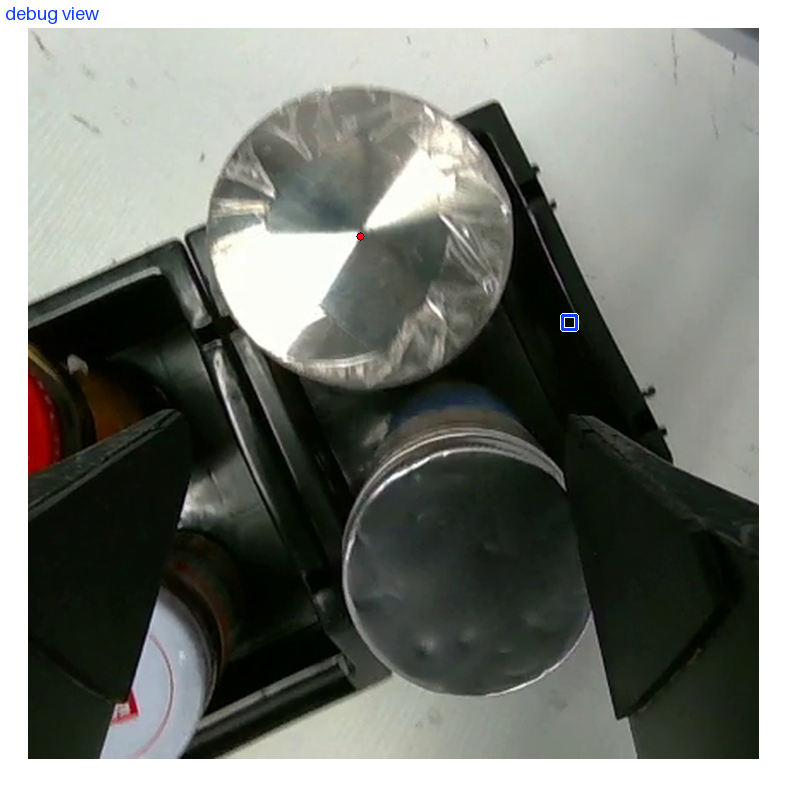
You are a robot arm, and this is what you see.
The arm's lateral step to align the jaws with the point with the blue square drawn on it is 7 cm right.
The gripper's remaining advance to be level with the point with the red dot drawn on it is 3 cm.
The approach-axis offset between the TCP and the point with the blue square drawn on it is 8 cm.
